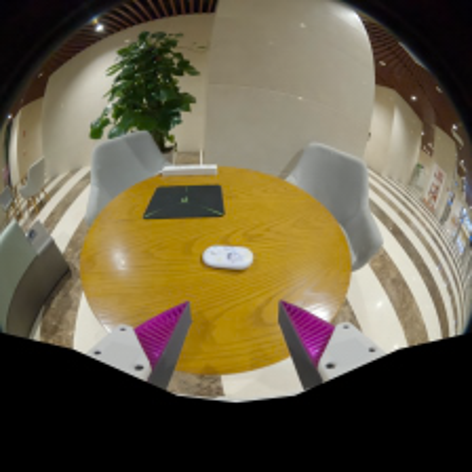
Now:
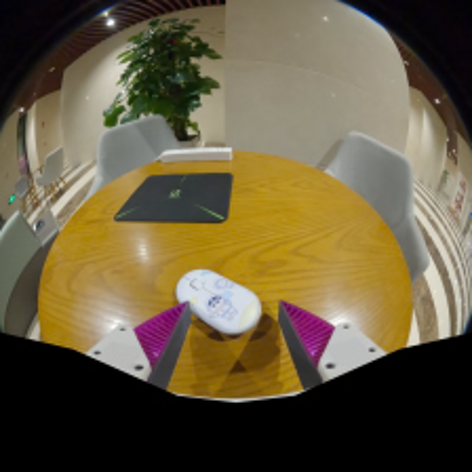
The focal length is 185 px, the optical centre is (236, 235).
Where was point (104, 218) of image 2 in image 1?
[132, 217]
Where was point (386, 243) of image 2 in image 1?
[329, 224]
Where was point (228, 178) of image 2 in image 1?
[218, 188]
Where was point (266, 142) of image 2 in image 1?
[239, 155]
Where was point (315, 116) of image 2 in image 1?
[280, 132]
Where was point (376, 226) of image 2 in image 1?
[321, 214]
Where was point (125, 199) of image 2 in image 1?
[144, 204]
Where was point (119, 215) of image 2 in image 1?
[146, 215]
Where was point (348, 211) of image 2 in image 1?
[301, 206]
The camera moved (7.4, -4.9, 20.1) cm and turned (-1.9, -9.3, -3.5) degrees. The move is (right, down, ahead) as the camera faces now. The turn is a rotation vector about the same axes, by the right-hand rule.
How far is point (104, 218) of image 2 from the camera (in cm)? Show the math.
Match in image 1: (132, 217)
Lens distortion: too large to triangulate
Depth by eye ≈ 34.2 cm
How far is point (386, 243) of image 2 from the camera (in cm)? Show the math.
Match in image 1: (329, 224)
Lens distortion: too large to triangulate
Depth by eye ≈ 28.9 cm
